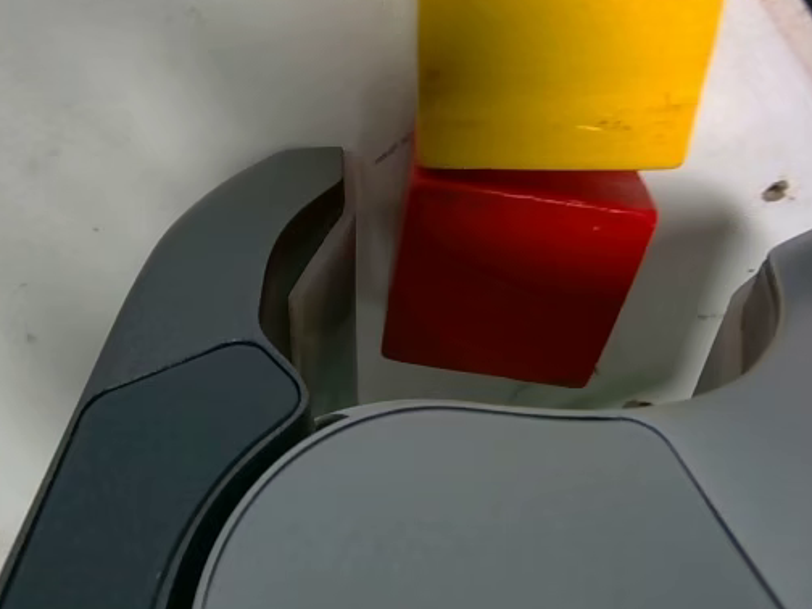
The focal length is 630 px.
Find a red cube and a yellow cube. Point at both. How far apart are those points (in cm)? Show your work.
Red cube: pixel (516, 274), depth ~ 10.8 cm
Yellow cube: pixel (571, 7), depth ~ 8.5 cm
Gap in the image plane ~ 3.8 cm
Depth gap = 10.8 - 8.5 = 2.3 cm
Total distance = sqrt(gap in the image plane**2 + depth gap**2) = sqrt(3.8**2 + 2.3**2) = 4.4 cm
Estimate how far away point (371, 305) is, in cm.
15.5
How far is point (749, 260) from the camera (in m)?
0.140
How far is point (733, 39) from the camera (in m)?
0.117
